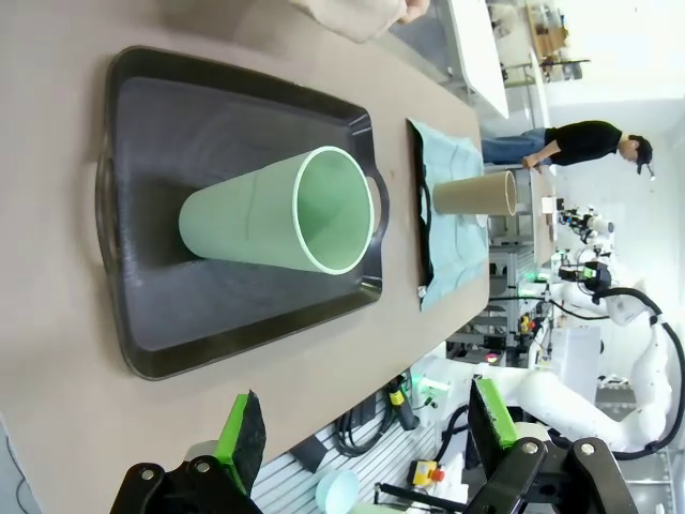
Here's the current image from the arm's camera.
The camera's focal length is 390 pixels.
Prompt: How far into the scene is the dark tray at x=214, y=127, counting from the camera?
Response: 14 inches

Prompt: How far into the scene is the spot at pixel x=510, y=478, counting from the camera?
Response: 3 inches

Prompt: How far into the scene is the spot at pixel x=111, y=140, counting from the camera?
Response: 10 inches

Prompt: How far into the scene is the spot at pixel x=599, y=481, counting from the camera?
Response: 3 inches

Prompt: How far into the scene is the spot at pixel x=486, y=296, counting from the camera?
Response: 45 inches

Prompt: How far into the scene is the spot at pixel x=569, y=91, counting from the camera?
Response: 130 inches

